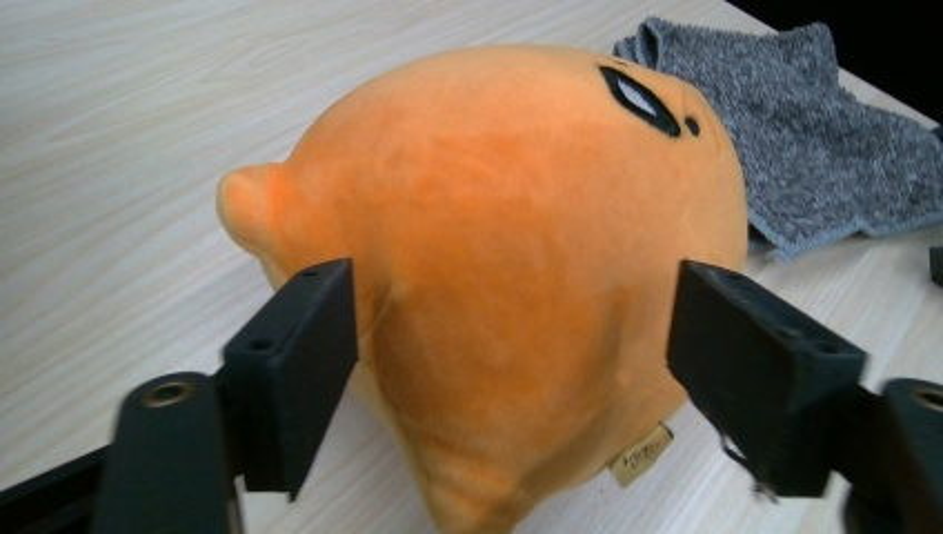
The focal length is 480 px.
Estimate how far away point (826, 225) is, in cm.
22.2
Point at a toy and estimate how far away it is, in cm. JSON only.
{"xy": [523, 201], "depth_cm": 9.8}
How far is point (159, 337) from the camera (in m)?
0.18
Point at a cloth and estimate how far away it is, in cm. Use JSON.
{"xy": [803, 123], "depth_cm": 26.0}
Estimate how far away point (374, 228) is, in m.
0.10
